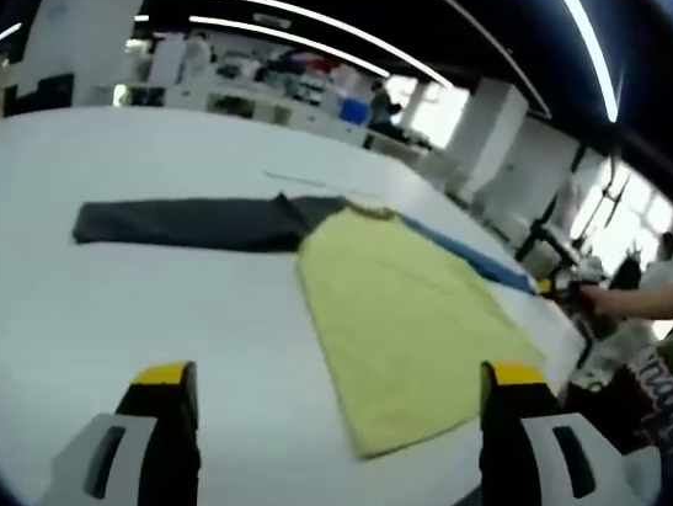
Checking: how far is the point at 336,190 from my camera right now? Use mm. Approximately 560mm.
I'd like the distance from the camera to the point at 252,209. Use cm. Roughly 36cm.
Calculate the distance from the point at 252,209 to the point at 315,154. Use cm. Estimated: 48cm.
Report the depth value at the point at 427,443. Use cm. Maybe 17cm.
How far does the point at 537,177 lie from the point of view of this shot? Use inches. The depth is 137in.
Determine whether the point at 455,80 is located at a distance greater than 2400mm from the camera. Yes
